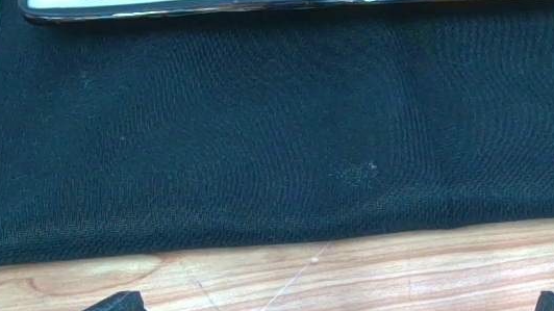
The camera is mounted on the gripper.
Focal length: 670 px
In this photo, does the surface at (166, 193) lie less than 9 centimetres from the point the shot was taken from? no
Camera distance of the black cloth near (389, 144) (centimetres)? Roughly 23.1 centimetres.
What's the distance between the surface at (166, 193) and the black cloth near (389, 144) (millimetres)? Straight line: 78 millimetres.
